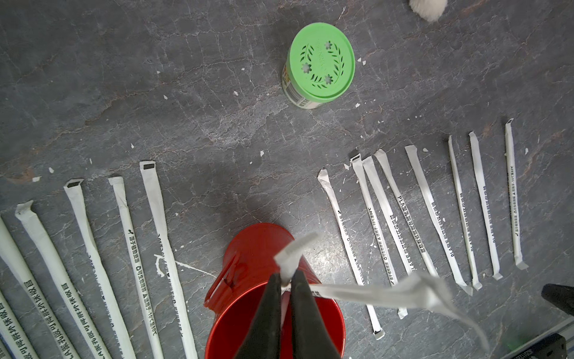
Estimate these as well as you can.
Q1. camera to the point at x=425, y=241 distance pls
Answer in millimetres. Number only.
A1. 295

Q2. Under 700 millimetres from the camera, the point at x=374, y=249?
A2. Yes.

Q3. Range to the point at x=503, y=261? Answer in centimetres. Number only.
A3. 33.2

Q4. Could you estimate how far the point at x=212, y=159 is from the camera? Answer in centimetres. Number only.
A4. 22.4

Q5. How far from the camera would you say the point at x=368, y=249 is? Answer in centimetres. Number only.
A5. 27.4

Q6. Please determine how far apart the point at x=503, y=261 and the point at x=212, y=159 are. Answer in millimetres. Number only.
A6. 479

